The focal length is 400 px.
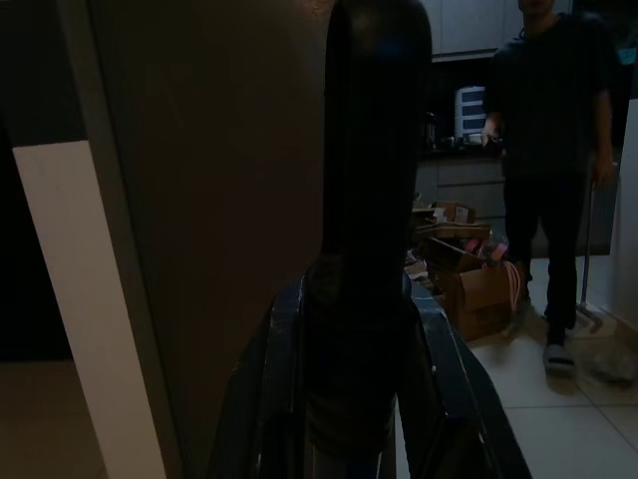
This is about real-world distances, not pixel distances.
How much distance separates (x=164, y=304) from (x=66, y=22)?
46.8 centimetres

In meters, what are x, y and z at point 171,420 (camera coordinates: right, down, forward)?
(-0.297, 0.356, 0.778)

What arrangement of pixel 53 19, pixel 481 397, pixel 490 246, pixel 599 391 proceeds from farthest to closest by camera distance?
pixel 490 246 > pixel 599 391 > pixel 53 19 > pixel 481 397

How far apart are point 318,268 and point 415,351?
0.087 ft

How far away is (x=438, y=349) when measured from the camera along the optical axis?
77mm

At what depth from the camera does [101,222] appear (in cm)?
61.7

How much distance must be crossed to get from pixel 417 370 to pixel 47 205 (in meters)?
0.699

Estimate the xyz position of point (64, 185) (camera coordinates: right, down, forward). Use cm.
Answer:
(-39.6, -8.6, 60.1)

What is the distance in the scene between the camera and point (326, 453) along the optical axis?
9.1cm

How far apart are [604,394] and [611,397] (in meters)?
0.018

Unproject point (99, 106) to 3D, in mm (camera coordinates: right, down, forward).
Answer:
(-350, -212, 614)

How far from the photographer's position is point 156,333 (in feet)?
2.445

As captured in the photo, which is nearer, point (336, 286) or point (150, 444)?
point (336, 286)

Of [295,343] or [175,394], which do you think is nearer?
[295,343]

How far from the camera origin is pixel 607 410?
109.3cm

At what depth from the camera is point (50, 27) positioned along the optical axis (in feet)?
1.770

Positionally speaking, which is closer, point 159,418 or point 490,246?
point 159,418

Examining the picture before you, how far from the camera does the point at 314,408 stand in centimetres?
9.1

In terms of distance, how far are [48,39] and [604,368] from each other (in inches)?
61.01

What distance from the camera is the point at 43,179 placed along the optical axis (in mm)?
599

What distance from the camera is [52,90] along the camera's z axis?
1.845ft

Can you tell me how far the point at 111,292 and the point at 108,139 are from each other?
0.251 meters

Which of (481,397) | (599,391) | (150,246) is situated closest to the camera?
(481,397)
